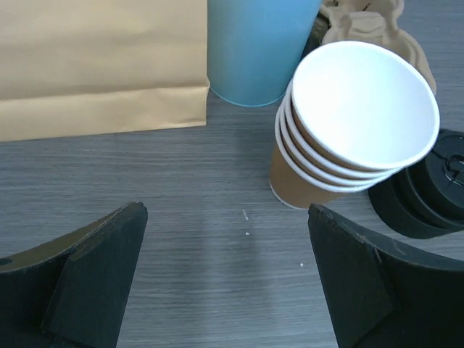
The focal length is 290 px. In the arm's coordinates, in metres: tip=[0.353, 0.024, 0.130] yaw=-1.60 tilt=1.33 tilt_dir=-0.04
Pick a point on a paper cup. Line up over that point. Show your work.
Paper cup: at (366, 108)
Going straight down, the gripper lands at: (221, 252)
Error right in the picture ≈ 0.085 m
Error up in the picture ≈ 0.064 m
Picture right, in the arm's axes = (cos(yaw), sin(yaw)) = (cos(-1.60), sin(-1.60)) = (-0.029, -1.000)
Picture up, in the arm's axes = (-sin(yaw), cos(yaw)) = (1.000, -0.029)
Move = error right × picture right + error up × picture up = 0.085 × (-0.029, -1.000) + 0.064 × (1.000, -0.029) = (0.062, -0.087) m
Target = tip + move = (0.353, 0.024) + (0.062, -0.087) = (0.415, -0.063) m
Distance to move = √(0.062² + (-0.087)²) = 0.107 m
Already lined up (within 0.02 m)? 0.107 ≥ 0.02, so no
